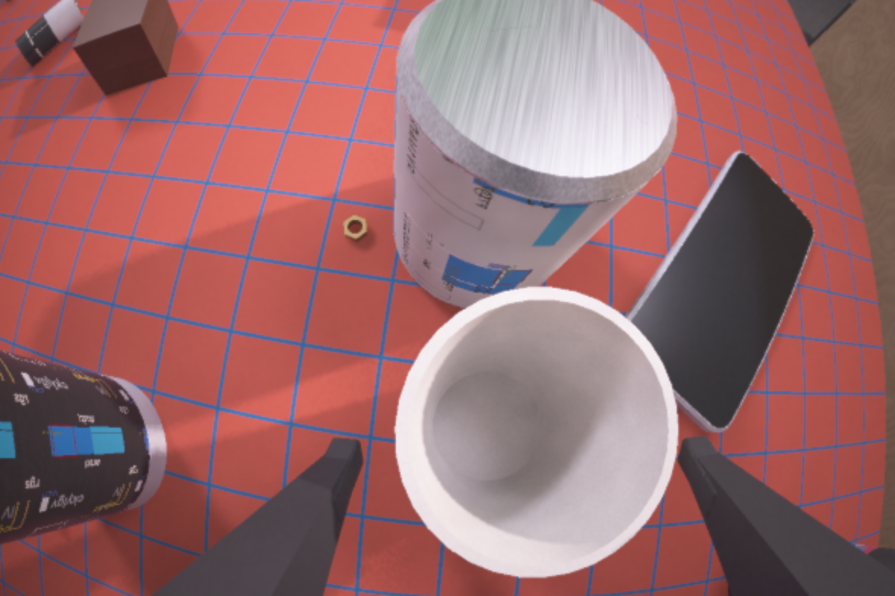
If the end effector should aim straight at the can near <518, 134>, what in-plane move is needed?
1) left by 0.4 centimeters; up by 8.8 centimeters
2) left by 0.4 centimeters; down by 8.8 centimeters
1) left by 0.4 centimeters; up by 8.8 centimeters
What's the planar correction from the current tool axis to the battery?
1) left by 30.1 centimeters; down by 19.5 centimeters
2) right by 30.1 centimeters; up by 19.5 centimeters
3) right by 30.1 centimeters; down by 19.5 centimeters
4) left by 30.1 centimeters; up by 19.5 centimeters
4) left by 30.1 centimeters; up by 19.5 centimeters
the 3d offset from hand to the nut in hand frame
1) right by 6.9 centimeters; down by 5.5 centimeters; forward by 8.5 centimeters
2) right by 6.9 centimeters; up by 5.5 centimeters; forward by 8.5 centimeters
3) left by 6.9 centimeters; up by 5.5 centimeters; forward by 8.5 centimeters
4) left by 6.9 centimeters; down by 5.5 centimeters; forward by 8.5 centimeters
3) left by 6.9 centimeters; up by 5.5 centimeters; forward by 8.5 centimeters
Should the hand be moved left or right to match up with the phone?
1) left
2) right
2) right
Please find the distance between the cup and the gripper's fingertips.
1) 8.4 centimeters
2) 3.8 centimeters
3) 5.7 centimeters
3) 5.7 centimeters
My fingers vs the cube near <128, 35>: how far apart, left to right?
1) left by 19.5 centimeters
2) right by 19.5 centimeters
1) left by 19.5 centimeters
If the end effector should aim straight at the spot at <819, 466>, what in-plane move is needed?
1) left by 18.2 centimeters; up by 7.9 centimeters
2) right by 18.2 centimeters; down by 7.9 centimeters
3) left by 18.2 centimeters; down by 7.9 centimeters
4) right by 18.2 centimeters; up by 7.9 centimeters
2) right by 18.2 centimeters; down by 7.9 centimeters
